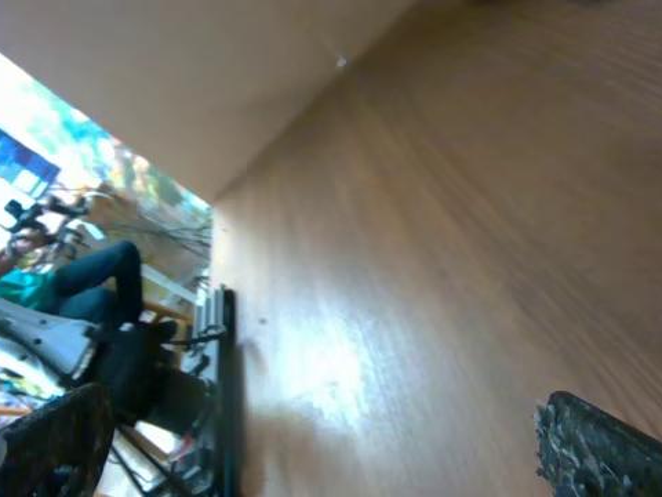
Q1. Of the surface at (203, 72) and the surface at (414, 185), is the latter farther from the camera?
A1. no

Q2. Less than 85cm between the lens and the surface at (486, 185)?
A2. yes

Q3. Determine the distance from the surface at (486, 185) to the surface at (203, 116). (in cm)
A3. 61.0cm

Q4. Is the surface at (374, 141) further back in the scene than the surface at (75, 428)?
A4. yes

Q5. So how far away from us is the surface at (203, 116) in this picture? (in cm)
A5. 85.3cm

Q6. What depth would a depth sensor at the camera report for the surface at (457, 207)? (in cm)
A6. 43.7cm

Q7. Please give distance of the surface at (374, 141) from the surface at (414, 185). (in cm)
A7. 14.1cm

